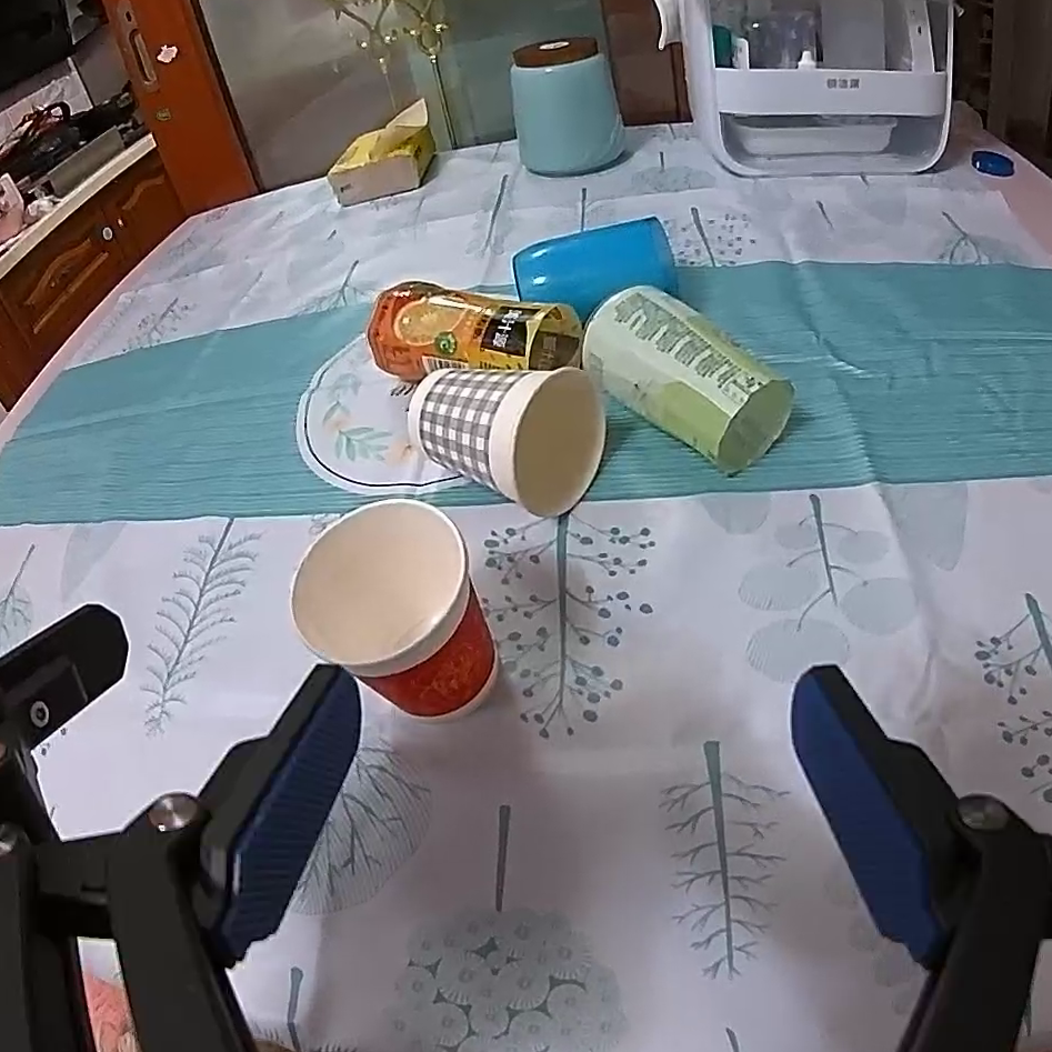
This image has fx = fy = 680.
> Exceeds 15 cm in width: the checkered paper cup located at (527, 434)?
no
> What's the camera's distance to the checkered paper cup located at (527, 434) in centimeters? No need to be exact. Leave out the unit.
30
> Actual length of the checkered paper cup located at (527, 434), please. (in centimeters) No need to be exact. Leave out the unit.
10
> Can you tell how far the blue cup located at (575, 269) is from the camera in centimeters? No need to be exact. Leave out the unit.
41
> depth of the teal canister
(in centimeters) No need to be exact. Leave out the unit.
58
